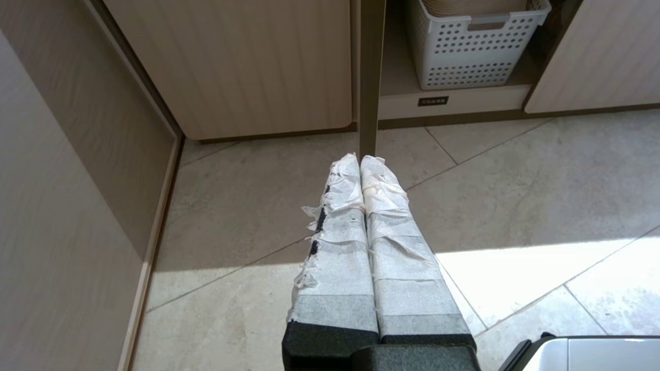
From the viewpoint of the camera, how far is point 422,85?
2.982 feet

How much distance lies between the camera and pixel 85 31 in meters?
0.615

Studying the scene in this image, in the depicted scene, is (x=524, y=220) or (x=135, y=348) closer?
(x=135, y=348)

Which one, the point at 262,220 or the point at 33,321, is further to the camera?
the point at 262,220

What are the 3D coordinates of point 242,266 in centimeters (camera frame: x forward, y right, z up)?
(75.9, -18.6, -17.3)

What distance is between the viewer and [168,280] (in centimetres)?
75.3

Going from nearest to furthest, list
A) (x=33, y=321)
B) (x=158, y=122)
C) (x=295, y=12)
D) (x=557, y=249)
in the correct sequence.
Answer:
1. (x=33, y=321)
2. (x=295, y=12)
3. (x=557, y=249)
4. (x=158, y=122)

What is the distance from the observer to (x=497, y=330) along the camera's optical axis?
66.6 cm

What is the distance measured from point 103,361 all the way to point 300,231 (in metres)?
0.426

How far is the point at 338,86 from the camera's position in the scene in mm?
807

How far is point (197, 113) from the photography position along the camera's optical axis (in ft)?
2.756

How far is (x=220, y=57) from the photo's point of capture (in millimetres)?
717

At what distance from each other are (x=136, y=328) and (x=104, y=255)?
0.560 feet

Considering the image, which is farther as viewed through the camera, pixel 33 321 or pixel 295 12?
pixel 295 12

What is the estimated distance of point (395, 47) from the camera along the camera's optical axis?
100.5 cm

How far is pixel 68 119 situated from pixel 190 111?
295 millimetres

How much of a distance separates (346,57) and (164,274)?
596 mm

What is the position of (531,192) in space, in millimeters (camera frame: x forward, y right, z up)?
(825, 461, -16)

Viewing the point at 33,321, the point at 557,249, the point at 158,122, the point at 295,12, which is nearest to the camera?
the point at 33,321

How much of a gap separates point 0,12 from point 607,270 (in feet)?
3.542

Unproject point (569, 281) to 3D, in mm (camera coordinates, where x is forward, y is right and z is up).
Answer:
(706, 473, -190)

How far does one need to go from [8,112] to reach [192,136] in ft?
1.478

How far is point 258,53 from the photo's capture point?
717mm
